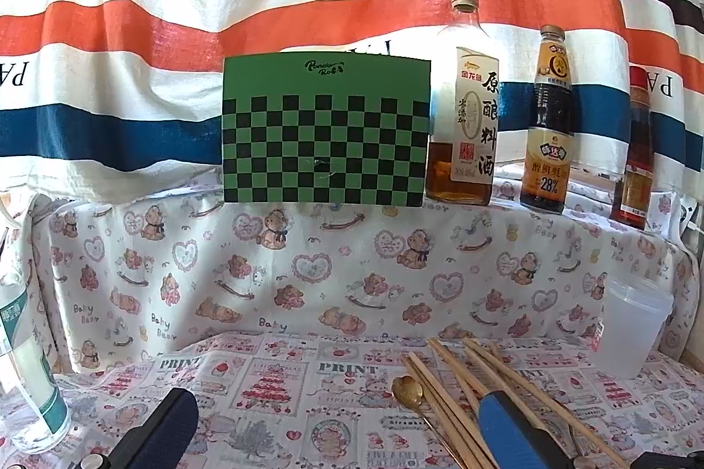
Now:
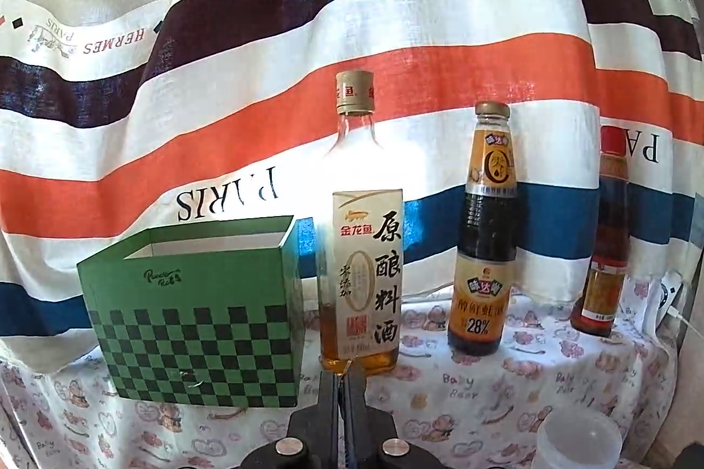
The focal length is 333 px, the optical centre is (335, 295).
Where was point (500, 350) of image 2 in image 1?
[563, 215]
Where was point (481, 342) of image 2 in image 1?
[551, 201]
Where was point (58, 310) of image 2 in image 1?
[157, 134]
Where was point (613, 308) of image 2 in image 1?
[645, 208]
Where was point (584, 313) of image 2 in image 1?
[623, 208]
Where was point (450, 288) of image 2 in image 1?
[519, 164]
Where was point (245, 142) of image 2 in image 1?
[363, 22]
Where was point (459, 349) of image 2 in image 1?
[533, 206]
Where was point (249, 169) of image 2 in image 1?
[367, 41]
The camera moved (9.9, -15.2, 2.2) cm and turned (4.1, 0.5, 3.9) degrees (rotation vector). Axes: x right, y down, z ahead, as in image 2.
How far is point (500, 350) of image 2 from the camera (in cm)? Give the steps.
Same point in image 1: (563, 215)
Lens distortion: too large to triangulate
Estimated depth ≈ 31.8 cm
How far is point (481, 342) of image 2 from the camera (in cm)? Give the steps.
Same point in image 1: (551, 201)
Lens distortion: too large to triangulate
Estimated depth ≈ 30.8 cm
